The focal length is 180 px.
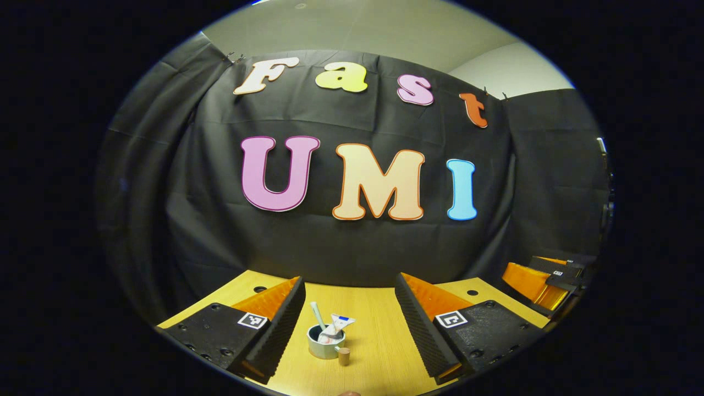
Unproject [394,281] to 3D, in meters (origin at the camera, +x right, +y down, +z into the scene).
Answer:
(0.179, 0.392, 0.663)

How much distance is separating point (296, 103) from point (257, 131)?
0.681ft

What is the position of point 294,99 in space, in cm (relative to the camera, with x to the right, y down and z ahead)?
(-24.3, -48.5, 60.0)

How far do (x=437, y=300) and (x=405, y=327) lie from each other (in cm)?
46.7

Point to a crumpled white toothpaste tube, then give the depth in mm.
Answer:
(337, 324), 260 mm

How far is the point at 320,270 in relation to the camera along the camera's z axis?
2.070 ft

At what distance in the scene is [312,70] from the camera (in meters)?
0.618

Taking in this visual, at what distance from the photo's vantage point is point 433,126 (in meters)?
0.653

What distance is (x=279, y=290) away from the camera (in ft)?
0.349

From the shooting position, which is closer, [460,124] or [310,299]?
[310,299]

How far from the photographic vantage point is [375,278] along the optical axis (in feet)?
2.145

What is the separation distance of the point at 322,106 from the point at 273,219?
53.7cm

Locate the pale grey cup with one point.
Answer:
(324, 348)

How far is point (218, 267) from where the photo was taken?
1.842 ft

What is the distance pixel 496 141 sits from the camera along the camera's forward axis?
0.655m

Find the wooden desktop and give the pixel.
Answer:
[379,341]

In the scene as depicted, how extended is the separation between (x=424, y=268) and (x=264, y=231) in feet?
2.201

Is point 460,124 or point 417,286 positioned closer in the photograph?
point 417,286

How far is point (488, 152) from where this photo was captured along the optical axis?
646 mm

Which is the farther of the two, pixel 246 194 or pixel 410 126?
pixel 410 126

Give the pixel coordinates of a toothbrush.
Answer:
(317,315)
